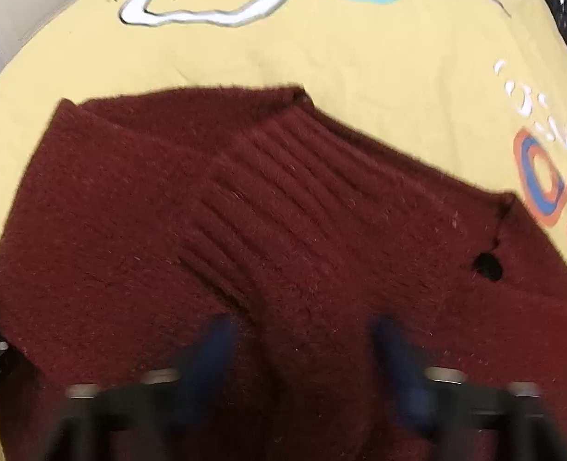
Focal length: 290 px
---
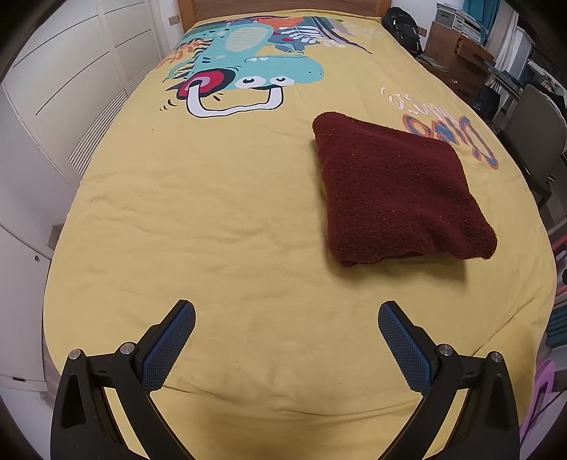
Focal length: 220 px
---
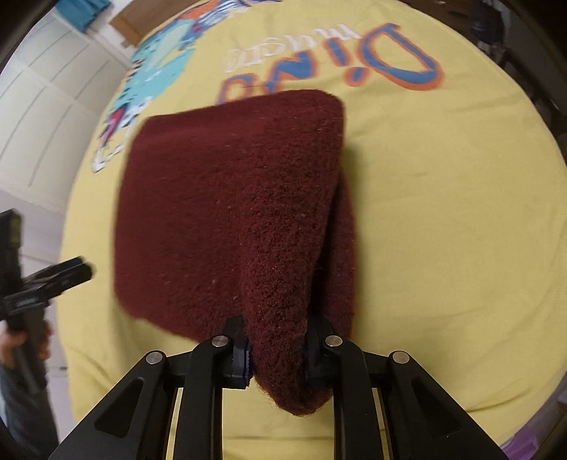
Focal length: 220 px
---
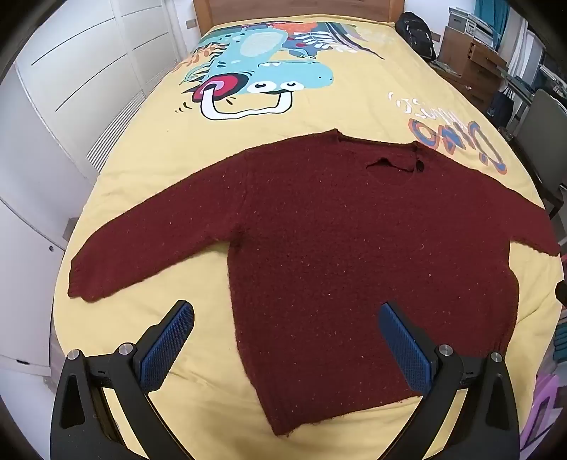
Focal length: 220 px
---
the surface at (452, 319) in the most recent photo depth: 26.8 cm.
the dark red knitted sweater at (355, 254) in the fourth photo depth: 33.0 cm.
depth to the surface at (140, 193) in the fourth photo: 41.6 cm.
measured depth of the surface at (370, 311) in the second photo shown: 25.4 cm.
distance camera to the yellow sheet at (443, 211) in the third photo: 15.5 cm.
